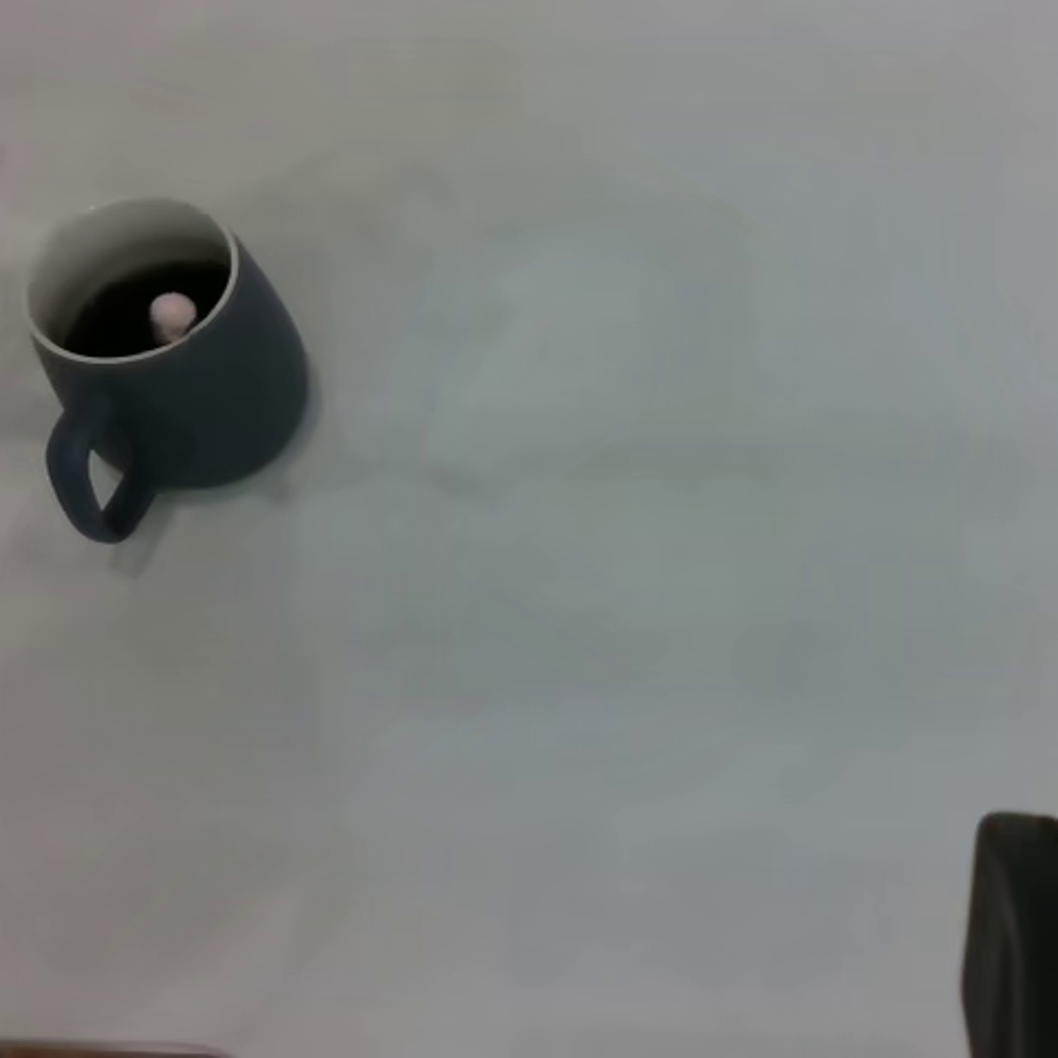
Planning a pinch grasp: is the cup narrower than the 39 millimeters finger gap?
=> No
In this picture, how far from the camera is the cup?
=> 514 millimeters
